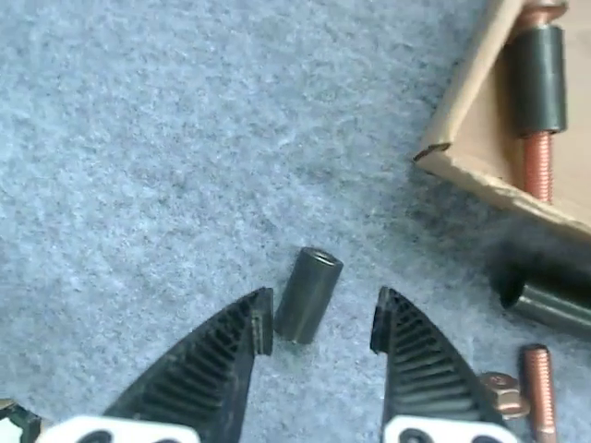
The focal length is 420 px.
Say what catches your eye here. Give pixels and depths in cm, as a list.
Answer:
- copper bolt (535, 392): 15.6 cm
- dark sleeve (309, 293): 15.5 cm

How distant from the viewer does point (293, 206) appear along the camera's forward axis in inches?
6.65

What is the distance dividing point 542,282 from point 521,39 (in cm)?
8.4

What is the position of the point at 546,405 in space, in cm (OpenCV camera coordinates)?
(8.9, 6.8, 15.4)

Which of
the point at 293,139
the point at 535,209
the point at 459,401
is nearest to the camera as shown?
the point at 459,401

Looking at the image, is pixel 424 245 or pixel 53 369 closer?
pixel 424 245

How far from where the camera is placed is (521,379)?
162 millimetres

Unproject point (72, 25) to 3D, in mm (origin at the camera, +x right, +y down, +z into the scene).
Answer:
(-99, -83, 176)

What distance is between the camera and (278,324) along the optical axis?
162 millimetres

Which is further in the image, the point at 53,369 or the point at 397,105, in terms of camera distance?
the point at 53,369

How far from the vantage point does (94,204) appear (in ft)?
0.587

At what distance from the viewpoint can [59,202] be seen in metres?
0.181

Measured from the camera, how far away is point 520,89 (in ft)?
0.468

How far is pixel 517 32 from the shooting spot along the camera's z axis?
14.1 centimetres

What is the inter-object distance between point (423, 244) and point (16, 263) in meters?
0.176

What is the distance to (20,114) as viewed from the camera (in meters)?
0.181

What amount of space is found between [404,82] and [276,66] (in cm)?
5.1

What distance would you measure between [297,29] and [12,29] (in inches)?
4.93
